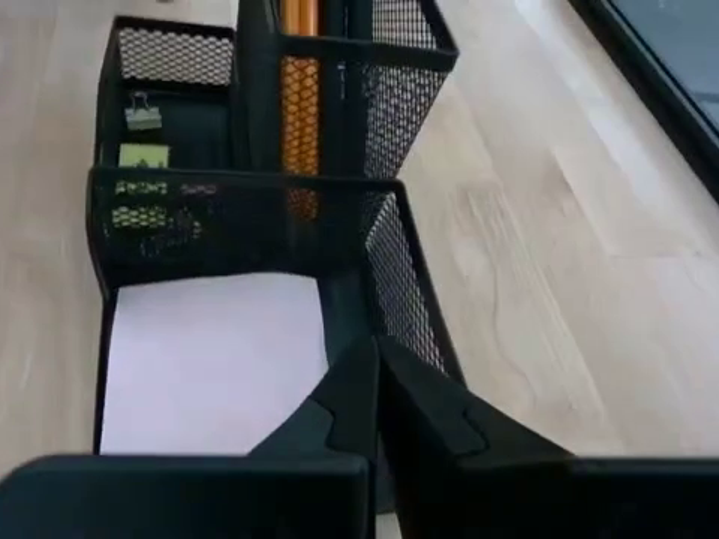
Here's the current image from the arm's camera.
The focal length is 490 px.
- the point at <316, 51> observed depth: 13.8 centimetres
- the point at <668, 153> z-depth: 34.3 centimetres
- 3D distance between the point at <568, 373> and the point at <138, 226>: 18.7 centimetres
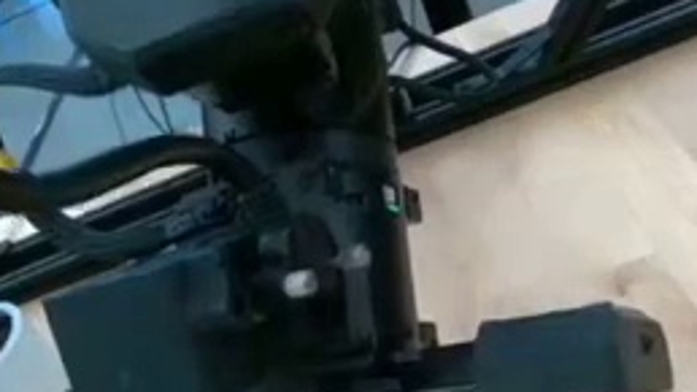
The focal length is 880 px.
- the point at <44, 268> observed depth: 67.6 centimetres
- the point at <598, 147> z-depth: 55.9 centimetres
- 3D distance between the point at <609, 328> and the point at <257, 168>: 9.7 centimetres
